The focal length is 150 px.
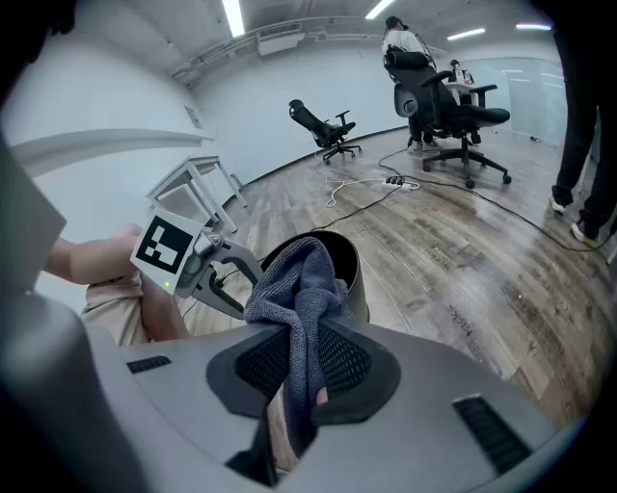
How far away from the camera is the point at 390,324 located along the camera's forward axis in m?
0.343

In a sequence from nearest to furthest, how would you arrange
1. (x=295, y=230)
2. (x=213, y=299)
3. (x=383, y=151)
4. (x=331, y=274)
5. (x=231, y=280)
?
(x=331, y=274), (x=213, y=299), (x=231, y=280), (x=295, y=230), (x=383, y=151)

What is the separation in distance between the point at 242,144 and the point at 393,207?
137.29 inches

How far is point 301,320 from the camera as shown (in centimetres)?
9.7

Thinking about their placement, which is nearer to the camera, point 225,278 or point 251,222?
point 225,278

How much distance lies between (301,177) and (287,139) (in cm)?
178.4

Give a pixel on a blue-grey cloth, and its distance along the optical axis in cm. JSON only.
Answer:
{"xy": [303, 284], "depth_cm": 10.7}

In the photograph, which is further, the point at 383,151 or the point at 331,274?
the point at 383,151

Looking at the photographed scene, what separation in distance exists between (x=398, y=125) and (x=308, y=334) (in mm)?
5218

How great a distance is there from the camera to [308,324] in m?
0.097

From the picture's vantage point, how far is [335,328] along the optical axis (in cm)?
8.2

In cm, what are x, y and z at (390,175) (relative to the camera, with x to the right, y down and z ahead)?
(67.4, -55.9, 101.1)

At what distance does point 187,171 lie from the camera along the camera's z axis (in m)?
0.987

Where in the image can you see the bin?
(354, 270)

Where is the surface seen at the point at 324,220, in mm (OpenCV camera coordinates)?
(105, -146, 861)

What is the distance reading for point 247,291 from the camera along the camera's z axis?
25.34 inches

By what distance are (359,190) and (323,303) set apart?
107.8 cm

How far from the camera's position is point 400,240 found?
0.542 meters

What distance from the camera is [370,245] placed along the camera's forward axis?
587 mm
